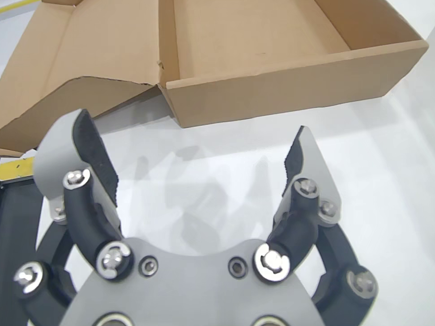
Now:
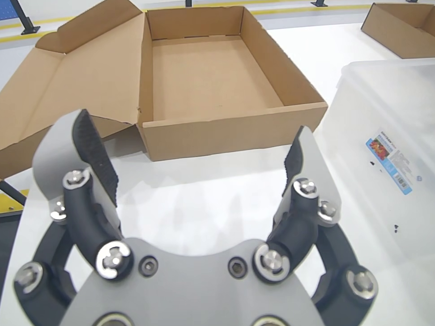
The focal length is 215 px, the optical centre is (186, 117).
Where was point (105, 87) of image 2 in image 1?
[118, 40]
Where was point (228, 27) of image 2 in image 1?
out of view
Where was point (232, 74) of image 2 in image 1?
[276, 9]
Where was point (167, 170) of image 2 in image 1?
[200, 138]
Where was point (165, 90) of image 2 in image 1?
[191, 38]
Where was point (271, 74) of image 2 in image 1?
[331, 5]
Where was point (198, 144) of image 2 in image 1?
[238, 105]
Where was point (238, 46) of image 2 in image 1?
out of view
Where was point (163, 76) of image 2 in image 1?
[187, 20]
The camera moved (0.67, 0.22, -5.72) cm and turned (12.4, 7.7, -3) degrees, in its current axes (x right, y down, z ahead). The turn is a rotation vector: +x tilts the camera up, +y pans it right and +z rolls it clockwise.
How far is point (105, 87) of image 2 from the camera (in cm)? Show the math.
Same point in image 1: (118, 40)
Lens distortion: small
Corrected for the turn = (118, 40) rotated by (-12.4, -7.7, 3) degrees = (92, 83)
Disparity in x = 92 - 105 = -13 px
Pixels from centre = 92 - 186 = -94 px
Depth = (focal length * move right - pixels from centre * move ahead) / disparity = (215 * 0.67 - (-94) * (-5.72)) / (-13) = (144.05 - 537.68) / (-13) = -393.63 / (-13) = 30.3 cm
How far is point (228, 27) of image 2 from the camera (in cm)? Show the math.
Same point in image 1: out of view, so can't triangulate
Depth ≈ 48.2 cm
